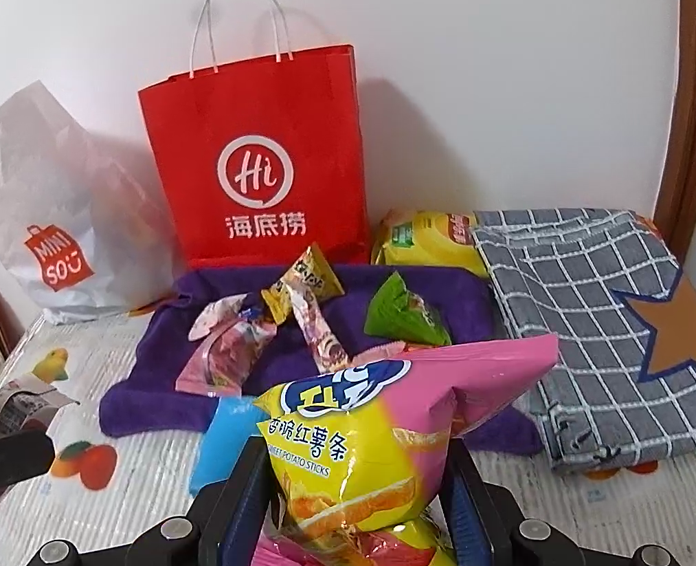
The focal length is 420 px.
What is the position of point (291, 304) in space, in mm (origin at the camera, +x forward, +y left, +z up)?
(420, 56, -21)

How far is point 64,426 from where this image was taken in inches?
14.07

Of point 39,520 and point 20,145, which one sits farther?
point 20,145

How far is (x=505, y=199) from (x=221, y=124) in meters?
0.386

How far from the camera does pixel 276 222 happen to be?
0.470 meters

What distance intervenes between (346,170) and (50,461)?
14.59 inches

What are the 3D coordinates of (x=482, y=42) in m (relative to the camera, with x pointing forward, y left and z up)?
(0.449, -0.163, 0.306)

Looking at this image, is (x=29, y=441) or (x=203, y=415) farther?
(x=203, y=415)

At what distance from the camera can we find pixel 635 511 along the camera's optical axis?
0.789 ft

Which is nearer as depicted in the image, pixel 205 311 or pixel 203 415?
pixel 203 415

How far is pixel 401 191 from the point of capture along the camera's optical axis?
1.863 feet

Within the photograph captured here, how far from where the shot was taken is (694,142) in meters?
0.433

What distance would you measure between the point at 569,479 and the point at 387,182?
0.425m

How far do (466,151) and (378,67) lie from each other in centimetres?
15.9

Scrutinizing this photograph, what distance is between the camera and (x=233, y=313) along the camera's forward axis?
0.452 m

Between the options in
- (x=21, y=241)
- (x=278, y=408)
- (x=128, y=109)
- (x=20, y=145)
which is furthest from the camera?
(x=128, y=109)

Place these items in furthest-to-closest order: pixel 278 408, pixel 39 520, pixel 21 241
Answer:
pixel 21 241, pixel 39 520, pixel 278 408

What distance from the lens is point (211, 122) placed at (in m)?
0.403

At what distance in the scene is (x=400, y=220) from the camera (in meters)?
0.533

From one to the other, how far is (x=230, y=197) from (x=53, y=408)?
0.357 m

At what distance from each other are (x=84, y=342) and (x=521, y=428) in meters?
0.511

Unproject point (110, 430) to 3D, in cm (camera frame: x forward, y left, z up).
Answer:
(34.4, 23.2, -13.4)

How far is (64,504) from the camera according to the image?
11.05 inches
